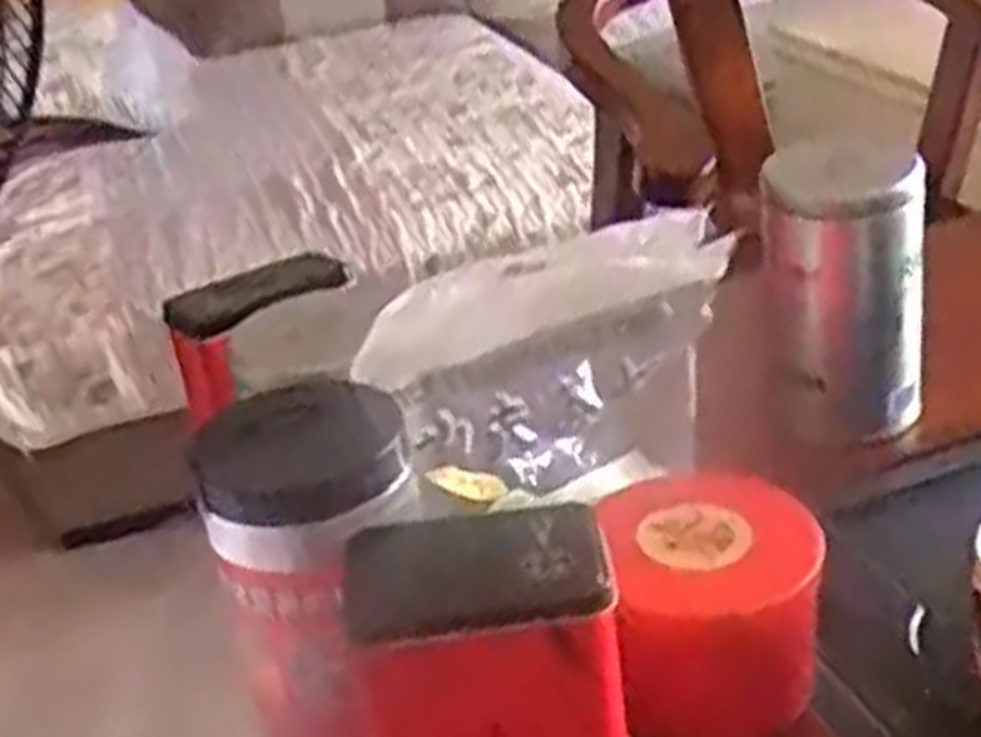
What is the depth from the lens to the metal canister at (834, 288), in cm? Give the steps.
Edge pixels: (844, 134), (844, 444)
Real size across the line of sight ≈ 17.4 cm
Size in the image = 444 - 134 = 310 px
Focal length ≈ 1350 px
Depth = focal length * real size / size in the image = 1350 * 17.4 / 310 = 75.8 cm
